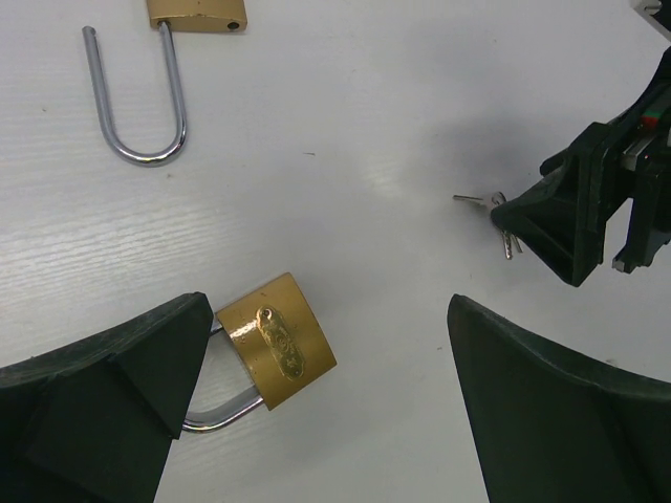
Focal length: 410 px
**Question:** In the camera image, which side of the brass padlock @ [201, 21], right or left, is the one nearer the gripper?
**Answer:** Right

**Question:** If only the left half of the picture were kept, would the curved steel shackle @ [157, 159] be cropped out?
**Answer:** No

